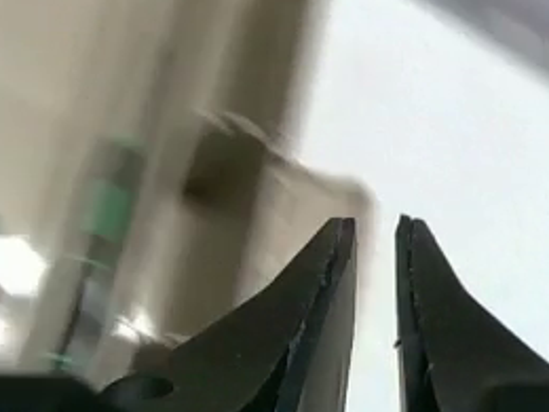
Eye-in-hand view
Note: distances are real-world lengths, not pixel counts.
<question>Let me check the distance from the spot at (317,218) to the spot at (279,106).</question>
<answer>5.7 centimeters</answer>
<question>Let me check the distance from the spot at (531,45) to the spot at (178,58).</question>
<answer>27.8 centimeters</answer>
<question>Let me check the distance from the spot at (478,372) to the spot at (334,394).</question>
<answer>4.8 centimeters</answer>
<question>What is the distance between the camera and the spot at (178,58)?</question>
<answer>49.4 centimeters</answer>
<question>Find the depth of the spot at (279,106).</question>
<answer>40.5 centimeters</answer>
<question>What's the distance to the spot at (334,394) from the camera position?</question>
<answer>12.5 centimeters</answer>
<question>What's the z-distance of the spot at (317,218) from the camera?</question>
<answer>40.5 centimeters</answer>
